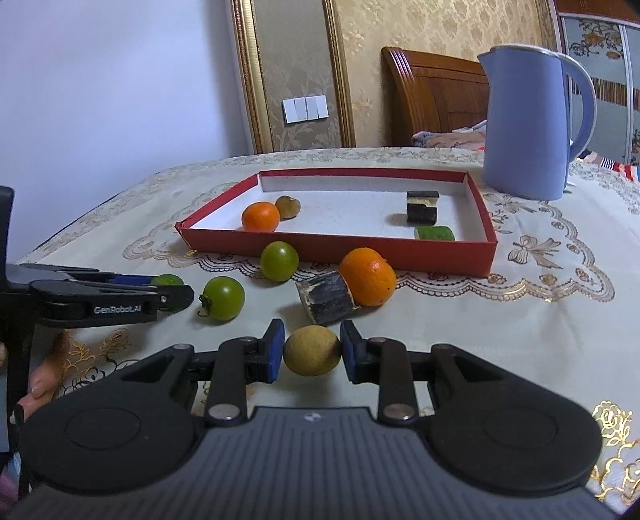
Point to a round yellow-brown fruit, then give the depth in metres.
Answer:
(312,350), 0.124 metres

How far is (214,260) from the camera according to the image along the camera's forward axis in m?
0.305

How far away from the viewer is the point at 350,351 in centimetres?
10.5

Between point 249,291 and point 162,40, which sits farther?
point 162,40

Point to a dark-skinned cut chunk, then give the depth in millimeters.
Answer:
[326,298], 191 millimeters

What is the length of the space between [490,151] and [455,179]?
0.376ft

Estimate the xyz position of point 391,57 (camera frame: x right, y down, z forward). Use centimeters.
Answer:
(34.5, -84.6, 105.3)

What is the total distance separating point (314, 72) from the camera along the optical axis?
0.972 metres

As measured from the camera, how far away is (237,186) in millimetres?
417

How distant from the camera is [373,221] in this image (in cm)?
33.1

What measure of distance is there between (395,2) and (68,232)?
155.1 centimetres

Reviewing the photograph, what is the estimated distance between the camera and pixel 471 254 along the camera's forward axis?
21.4cm

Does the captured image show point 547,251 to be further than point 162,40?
No

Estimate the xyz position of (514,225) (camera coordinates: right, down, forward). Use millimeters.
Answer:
(233, -31, 285)

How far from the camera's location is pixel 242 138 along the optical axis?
1057 mm

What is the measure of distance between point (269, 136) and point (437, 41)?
1.066m

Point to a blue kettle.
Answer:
[528, 124]

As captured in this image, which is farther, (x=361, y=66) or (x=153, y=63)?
(x=361, y=66)

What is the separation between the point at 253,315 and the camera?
223mm

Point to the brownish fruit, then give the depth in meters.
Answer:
[288,207], 0.356 meters

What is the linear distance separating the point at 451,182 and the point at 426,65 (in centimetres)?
115.2
